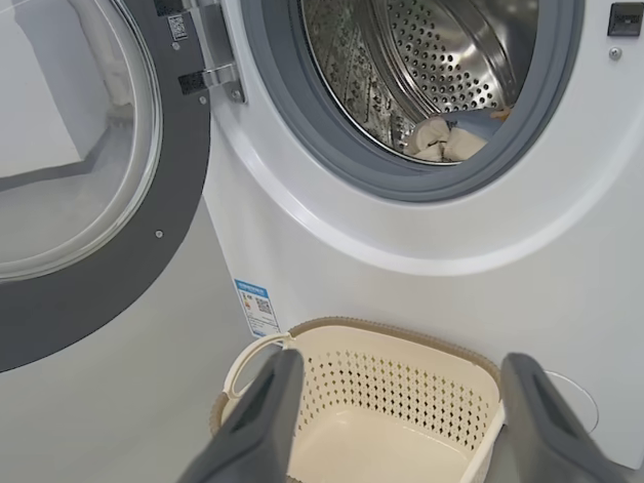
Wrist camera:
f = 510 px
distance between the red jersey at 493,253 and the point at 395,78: can't see any red jersey
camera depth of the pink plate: can't see any pink plate
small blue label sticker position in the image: 255,307
